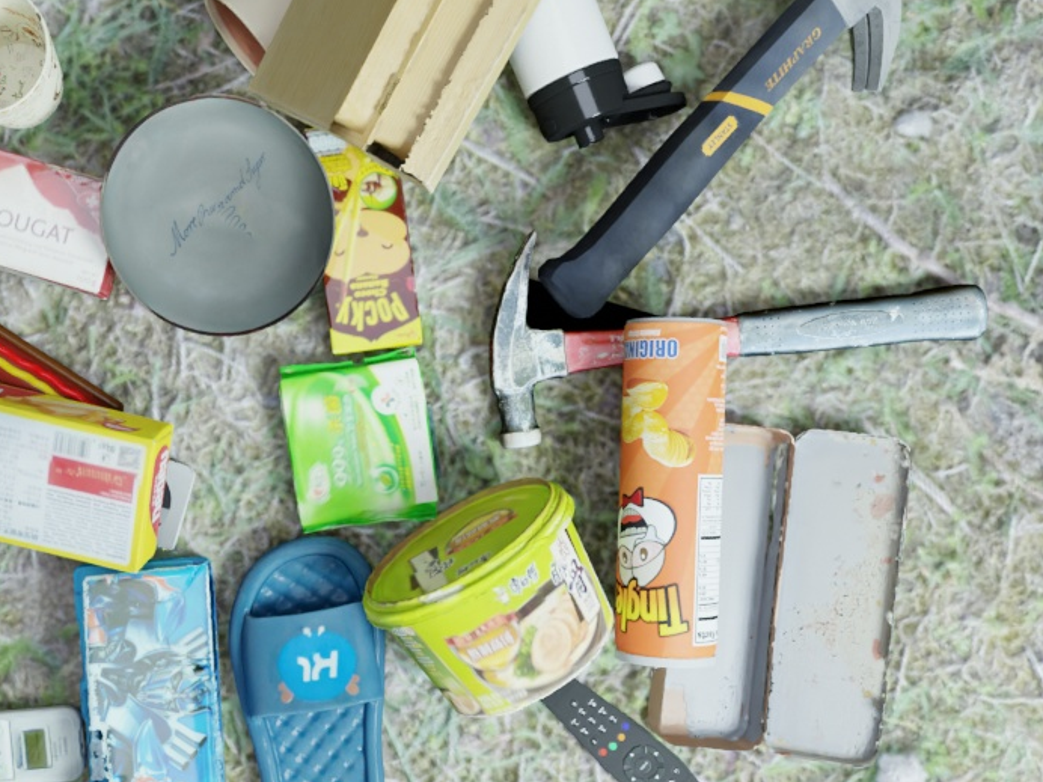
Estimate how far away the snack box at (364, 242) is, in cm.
90.9
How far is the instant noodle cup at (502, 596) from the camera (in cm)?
86.2
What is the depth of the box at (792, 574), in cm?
90.3
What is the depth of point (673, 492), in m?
0.828
